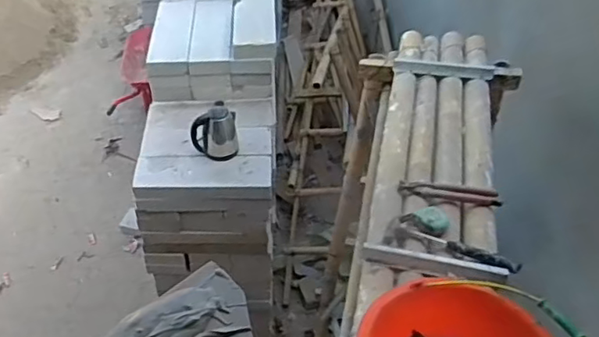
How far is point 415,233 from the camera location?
1.282 m

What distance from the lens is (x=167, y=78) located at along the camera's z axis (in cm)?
267.0

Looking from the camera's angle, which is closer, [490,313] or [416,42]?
[490,313]

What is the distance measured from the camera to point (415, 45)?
196.8 cm

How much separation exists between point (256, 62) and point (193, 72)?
29.7 cm

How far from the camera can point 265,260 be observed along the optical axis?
9.069 ft

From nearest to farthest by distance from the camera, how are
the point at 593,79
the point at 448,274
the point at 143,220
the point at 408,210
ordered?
the point at 448,274
the point at 408,210
the point at 593,79
the point at 143,220

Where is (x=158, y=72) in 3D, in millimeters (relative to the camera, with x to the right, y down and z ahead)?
(-669, -447, 2676)

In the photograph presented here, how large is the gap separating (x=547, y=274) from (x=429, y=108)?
0.654 m

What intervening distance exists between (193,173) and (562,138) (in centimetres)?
137.7

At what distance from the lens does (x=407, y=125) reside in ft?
5.389

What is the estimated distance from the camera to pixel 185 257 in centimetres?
265.4

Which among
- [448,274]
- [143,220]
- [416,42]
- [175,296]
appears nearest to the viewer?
[175,296]

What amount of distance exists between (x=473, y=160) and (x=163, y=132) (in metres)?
1.494

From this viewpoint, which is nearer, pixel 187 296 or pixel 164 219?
pixel 187 296

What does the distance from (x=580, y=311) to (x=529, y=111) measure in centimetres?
60.7

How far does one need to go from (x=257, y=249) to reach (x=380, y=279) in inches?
60.76

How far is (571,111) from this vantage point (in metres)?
1.729

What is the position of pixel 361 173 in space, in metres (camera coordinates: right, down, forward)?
(0.219, 0.025, 2.262)

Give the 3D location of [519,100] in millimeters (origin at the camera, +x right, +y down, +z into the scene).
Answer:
(661, -202, 1934)

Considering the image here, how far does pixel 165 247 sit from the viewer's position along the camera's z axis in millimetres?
2656

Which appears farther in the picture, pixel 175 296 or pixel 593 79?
pixel 593 79

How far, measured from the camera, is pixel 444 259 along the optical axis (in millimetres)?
1228
